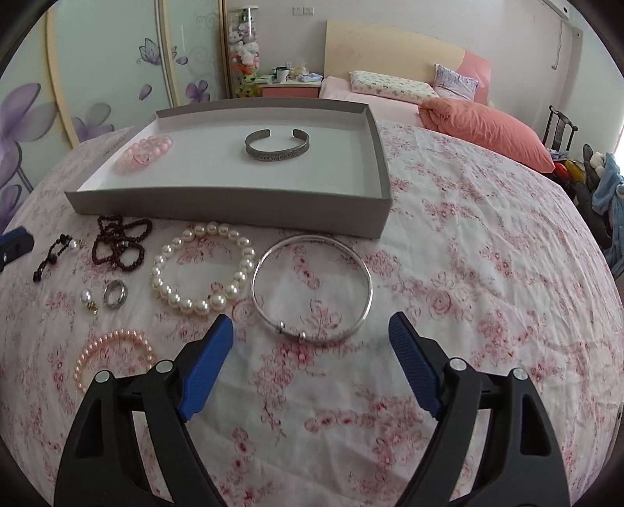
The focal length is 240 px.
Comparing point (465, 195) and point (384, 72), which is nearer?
point (465, 195)

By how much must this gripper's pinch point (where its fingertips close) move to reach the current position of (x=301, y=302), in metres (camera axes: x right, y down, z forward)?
(-0.007, -0.009, 0.000)

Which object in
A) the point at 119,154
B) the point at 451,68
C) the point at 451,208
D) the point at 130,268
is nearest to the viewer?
the point at 130,268

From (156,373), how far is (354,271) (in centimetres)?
11.7

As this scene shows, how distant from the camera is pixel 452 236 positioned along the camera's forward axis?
164 millimetres

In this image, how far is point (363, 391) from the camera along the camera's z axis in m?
0.100

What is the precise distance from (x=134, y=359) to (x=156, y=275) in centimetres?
5.6

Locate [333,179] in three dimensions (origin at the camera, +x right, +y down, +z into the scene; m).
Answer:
(0.018, -0.062, 0.198)

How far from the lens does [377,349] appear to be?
0.372 ft

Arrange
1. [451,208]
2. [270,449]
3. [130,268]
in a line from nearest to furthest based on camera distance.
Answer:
[270,449] → [130,268] → [451,208]

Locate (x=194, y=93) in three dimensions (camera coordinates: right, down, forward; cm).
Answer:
(-84.9, -115.1, 129.8)

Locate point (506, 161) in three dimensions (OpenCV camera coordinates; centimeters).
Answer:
(32.4, -15.4, 28.2)

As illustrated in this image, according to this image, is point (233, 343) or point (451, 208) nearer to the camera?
point (233, 343)

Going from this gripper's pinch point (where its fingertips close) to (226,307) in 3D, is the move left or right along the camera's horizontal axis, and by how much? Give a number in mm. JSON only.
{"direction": "left", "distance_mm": 49}

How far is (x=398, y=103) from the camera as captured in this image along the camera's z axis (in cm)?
124.8

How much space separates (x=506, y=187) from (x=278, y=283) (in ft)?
0.981

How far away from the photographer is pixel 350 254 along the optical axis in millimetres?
151

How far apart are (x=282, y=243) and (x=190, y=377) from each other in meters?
0.102

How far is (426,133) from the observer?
11.62 inches

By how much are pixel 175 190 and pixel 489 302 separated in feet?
0.739

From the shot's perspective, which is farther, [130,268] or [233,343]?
[130,268]

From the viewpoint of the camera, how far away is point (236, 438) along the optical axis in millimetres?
83

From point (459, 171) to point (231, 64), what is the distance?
6.925 ft

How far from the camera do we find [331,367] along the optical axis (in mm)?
108

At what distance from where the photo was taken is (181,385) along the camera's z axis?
6.2cm

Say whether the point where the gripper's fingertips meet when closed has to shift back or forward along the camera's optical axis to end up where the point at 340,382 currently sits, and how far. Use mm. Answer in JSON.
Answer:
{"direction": "back", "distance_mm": 26}

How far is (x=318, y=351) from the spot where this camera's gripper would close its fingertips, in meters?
0.021
